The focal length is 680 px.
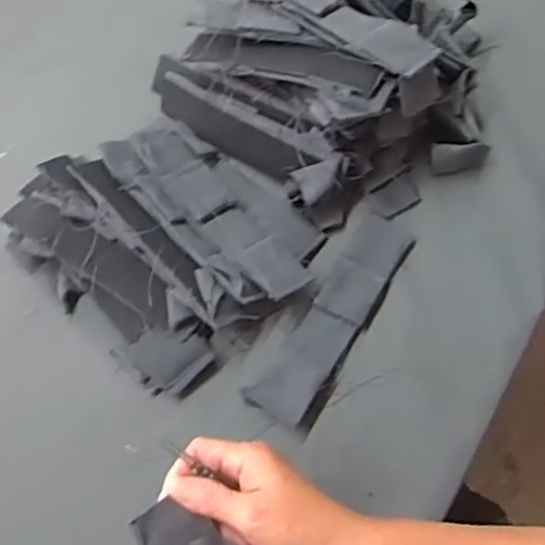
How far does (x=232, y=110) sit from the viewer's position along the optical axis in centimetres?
61.3

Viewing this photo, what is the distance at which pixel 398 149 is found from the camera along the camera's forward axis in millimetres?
622

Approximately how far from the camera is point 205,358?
1.828 feet

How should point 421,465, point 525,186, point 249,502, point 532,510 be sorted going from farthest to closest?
point 532,510, point 525,186, point 421,465, point 249,502

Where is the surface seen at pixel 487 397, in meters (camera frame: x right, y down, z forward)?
(0.175, 0.101, 0.559)

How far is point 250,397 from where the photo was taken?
1.788 feet

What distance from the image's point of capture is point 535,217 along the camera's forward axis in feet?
2.007

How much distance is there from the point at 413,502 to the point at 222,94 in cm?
38.3

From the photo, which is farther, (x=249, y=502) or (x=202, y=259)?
(x=202, y=259)

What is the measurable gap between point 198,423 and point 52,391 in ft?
0.416

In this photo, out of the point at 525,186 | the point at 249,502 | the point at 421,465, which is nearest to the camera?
the point at 249,502

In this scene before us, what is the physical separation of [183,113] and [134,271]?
178 millimetres

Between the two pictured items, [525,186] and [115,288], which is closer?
[115,288]

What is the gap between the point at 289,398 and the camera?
53.9 centimetres

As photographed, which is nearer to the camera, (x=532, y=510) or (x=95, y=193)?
(x=95, y=193)

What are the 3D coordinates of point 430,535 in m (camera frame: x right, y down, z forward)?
(0.093, 0.154, 0.409)

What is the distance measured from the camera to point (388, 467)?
0.546 m

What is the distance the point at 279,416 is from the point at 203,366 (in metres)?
0.074

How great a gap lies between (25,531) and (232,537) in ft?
0.683

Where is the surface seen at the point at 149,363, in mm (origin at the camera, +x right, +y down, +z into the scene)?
(-98, 72, 546)

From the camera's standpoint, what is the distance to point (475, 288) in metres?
0.590

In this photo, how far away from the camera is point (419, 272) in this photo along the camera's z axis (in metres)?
0.602

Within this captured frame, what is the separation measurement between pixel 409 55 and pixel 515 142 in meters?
0.186
